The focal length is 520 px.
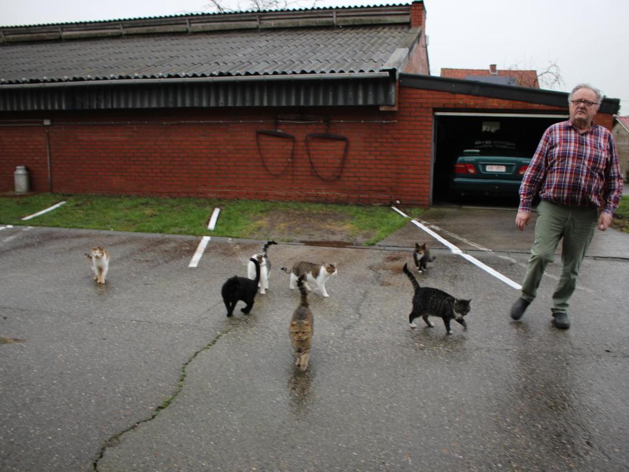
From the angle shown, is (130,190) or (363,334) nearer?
(363,334)

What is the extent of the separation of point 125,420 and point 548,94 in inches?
398

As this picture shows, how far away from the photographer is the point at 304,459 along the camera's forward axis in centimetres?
299

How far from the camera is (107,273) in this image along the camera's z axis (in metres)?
6.93

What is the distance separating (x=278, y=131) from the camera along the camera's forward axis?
39.0ft

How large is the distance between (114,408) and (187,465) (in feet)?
2.90

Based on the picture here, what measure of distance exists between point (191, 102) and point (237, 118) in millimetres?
1075

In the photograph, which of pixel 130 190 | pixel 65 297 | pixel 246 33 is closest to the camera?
pixel 65 297

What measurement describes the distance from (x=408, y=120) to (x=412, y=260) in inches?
180

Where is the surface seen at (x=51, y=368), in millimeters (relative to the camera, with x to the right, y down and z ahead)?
(-2077, 1048, 4150)

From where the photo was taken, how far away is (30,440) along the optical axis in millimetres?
3183

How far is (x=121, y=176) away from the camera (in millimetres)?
13014

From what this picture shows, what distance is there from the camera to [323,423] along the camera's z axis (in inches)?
133

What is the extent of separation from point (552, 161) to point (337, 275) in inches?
122

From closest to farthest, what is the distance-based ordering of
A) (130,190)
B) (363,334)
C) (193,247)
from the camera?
(363,334) → (193,247) → (130,190)

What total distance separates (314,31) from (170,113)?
5.59 metres

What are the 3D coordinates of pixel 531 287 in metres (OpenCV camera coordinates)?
(2.13, 0.50, 5.03)

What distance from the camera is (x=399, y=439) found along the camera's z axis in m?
3.19

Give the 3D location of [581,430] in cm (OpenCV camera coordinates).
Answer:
(171, 124, 328)

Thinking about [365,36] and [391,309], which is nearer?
[391,309]

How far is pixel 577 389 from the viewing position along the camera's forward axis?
379 centimetres

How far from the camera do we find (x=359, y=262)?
7521mm

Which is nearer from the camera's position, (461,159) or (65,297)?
(65,297)
